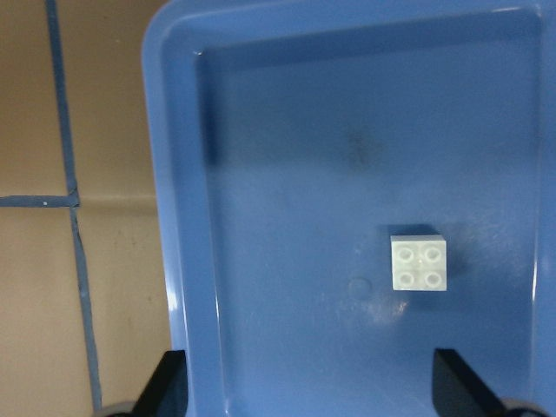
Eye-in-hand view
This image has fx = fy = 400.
### I'd like the distance from the camera to the spot at pixel x=344, y=157. Report lengths in cm. No need to be exact. Digits only.
27

### From the camera, how far is the spot at pixel x=135, y=288? Report lengths in cm. No need to be exact. Digits only.
33

### Looking from the camera, how much further away is the spot at pixel x=108, y=227 than the spot at pixel x=389, y=190? Report lengths in cm. No need to be exact. Digits only.
6

### the spot at pixel x=246, y=130 further than 50cm from cam
no

### Estimate the distance between the camera and the spot at pixel x=507, y=235. Report lengths in cm. No need to be exact. Digits only.
25

### Depth reading at the spot at pixel x=265, y=339? Report lengths in cm. No need to be exact. Digits only.
30

### Give the 3D distance separating the spot at pixel x=135, y=288 and the spot at pixel x=507, y=235. Report lengths in cm. No need to be exact. Digits only.
28

### Give me the direct distance from the spot at pixel x=389, y=190 to the spot at pixel x=108, y=227. Report lengths in cm. No need to be exact. Digits only.
22

